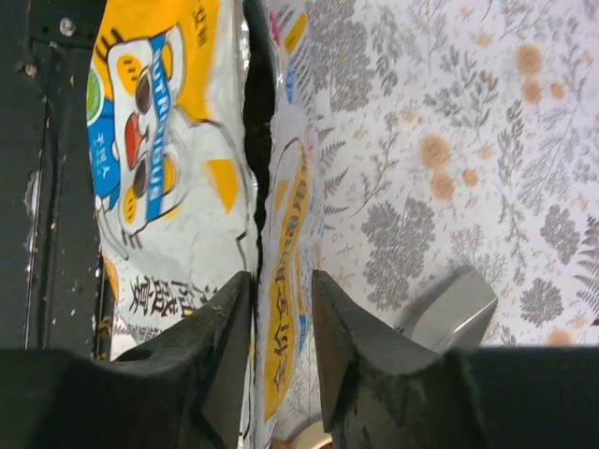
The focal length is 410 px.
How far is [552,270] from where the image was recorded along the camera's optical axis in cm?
51.2

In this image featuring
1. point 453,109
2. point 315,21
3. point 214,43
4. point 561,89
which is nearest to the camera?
point 214,43

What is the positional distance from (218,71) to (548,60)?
0.527 meters

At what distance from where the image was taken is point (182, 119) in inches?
7.08

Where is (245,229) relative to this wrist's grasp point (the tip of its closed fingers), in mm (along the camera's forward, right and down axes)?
(9, -14, -18)

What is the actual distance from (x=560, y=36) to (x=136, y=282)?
0.592 meters

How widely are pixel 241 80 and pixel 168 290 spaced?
0.118m

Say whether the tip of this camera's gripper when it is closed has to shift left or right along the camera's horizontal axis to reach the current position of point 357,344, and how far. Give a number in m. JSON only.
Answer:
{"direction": "right", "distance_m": 0.018}

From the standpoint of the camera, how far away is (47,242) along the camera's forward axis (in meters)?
0.374

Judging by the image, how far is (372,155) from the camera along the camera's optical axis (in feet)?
1.510

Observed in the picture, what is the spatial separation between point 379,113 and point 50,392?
46.9 cm

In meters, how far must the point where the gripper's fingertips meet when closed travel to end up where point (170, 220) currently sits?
0.078

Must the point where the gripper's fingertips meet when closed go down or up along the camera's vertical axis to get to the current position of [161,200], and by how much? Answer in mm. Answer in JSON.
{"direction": "up", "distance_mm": 32}

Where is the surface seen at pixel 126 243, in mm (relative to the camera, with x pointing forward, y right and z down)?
(238, -104, 11)

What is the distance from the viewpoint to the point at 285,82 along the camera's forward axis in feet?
0.531

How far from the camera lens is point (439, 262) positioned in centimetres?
47.5

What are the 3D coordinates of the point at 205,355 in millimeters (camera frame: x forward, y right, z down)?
(74, -18, 24)

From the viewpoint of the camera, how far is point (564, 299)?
515 millimetres

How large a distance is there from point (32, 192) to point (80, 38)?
0.515ft

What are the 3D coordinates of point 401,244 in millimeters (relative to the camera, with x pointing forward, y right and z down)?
(464, 115, 23)

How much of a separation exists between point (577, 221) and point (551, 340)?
0.506 feet

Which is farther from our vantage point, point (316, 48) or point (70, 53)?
point (316, 48)

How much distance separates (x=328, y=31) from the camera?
1.492ft

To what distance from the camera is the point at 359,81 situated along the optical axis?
0.461 m

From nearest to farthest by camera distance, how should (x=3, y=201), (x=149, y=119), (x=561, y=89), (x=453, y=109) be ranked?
(x=149, y=119) < (x=3, y=201) < (x=453, y=109) < (x=561, y=89)
